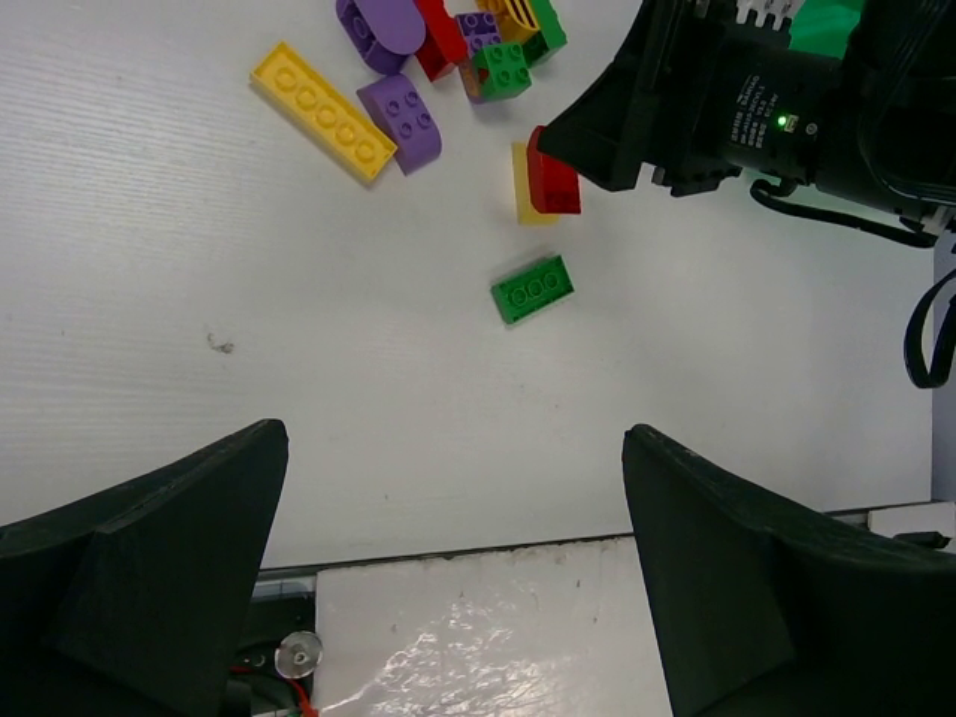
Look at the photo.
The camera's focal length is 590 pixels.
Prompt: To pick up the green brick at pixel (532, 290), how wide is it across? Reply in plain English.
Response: 32 mm or so.

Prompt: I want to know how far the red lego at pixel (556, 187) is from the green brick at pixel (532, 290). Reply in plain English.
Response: I get 76 mm.

